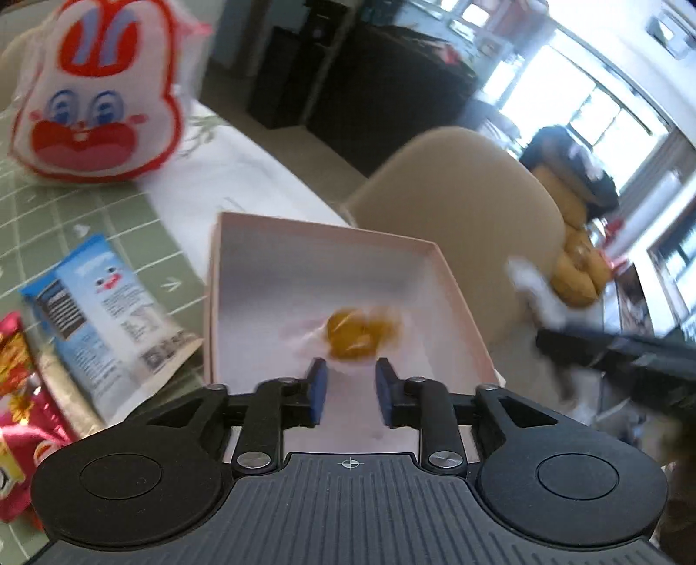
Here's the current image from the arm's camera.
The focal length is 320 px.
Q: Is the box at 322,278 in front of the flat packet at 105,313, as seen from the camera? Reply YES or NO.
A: NO
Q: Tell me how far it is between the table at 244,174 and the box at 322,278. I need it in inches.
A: Estimated: 6.5 in.
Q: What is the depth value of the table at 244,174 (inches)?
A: About 13.6 in from the camera.
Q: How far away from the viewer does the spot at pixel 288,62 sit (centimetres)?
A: The spot at pixel 288,62 sits about 168.0 cm away.
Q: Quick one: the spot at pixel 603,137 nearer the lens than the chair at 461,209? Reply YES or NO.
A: NO
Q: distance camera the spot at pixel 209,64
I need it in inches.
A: The camera is 94.2 in from the spot at pixel 209,64.
